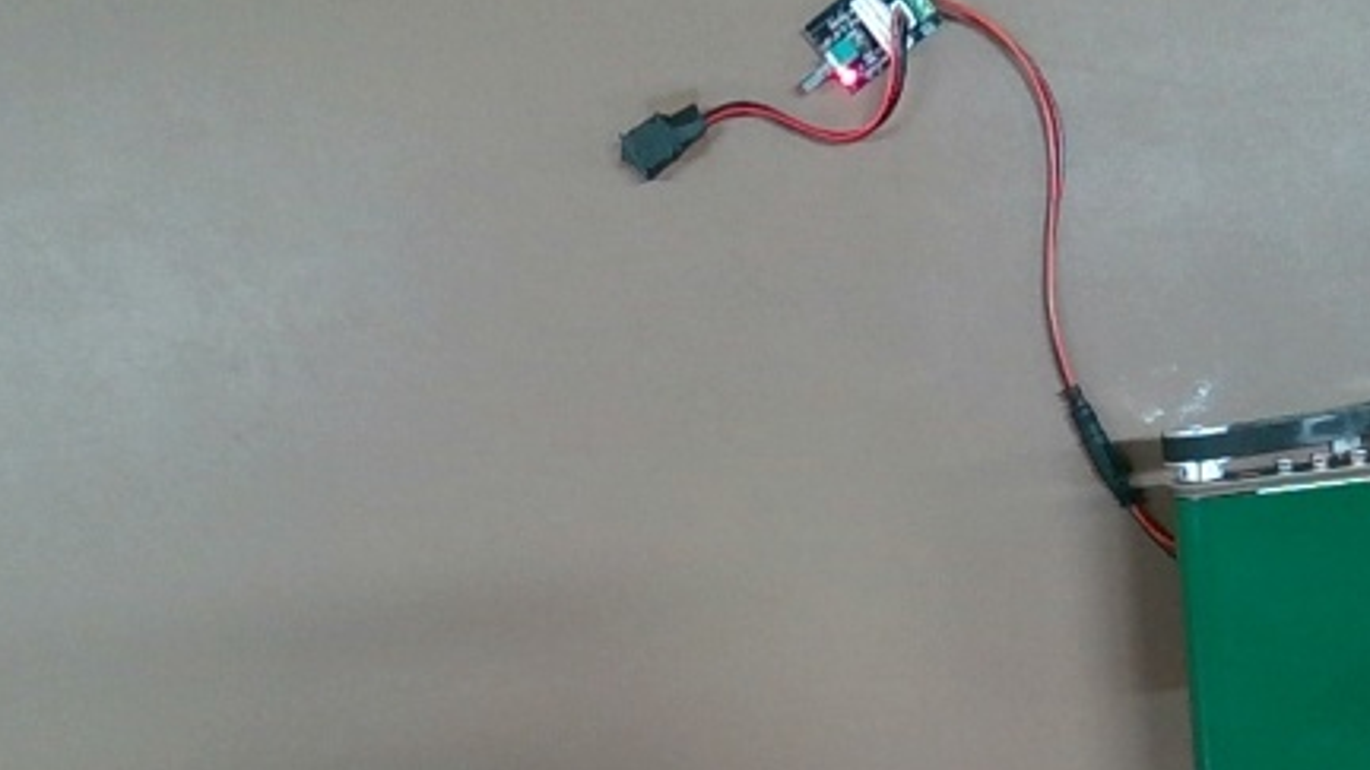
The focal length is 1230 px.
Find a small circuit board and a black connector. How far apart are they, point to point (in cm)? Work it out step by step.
Small circuit board: at (854, 30), depth: about 52.3 cm
Black connector: at (658, 141), depth: about 53.2 cm
Offset in the image plane: about 9.6 cm
Depth offset = 53.2 - 52.3 = 0.9 cm
Straight-line distance = sqrt(offset in the image plane^2 + depth offset^2) = sqrt(9.6^2 + 0.9^2) = 9.6 cm
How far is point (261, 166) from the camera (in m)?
0.56
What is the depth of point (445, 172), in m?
0.55
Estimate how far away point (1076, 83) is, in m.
0.53
